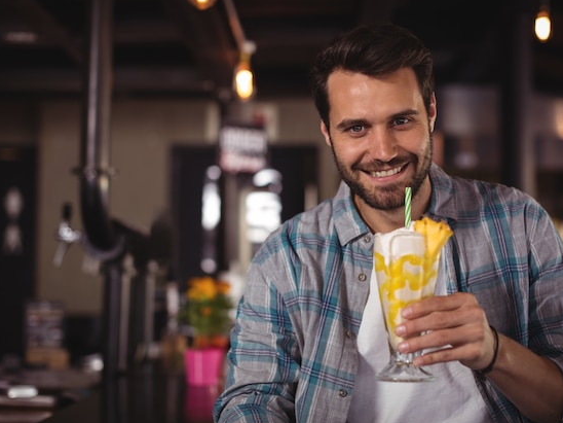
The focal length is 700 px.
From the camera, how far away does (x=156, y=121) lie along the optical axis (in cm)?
751

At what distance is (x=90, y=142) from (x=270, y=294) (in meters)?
2.07

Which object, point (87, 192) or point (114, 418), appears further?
point (87, 192)

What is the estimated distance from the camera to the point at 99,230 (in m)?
3.19

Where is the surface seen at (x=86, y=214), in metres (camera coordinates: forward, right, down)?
(3.20, -0.89, 0.01)

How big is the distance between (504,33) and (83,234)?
331 centimetres

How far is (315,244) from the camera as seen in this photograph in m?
1.65

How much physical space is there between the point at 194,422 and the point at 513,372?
46.1 inches

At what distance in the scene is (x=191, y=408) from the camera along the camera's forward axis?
241 cm

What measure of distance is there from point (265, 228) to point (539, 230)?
19.5 feet

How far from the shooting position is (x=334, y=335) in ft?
5.02

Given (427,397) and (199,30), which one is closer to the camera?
(427,397)

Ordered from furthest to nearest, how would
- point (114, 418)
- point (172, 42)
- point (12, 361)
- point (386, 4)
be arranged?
point (172, 42)
point (386, 4)
point (12, 361)
point (114, 418)

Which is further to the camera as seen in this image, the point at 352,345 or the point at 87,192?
the point at 87,192

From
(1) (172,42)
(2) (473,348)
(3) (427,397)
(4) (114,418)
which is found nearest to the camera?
(2) (473,348)

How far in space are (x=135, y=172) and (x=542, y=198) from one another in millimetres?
4172

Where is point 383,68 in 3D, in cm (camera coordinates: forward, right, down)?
(151, 22, -31)

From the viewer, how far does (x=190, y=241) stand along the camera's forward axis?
24.5 feet

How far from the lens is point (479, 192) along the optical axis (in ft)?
5.47

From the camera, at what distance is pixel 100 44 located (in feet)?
11.5

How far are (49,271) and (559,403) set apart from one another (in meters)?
6.75

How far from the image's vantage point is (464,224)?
5.29ft

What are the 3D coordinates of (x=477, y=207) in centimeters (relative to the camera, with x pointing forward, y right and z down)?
(164, 46, -1)
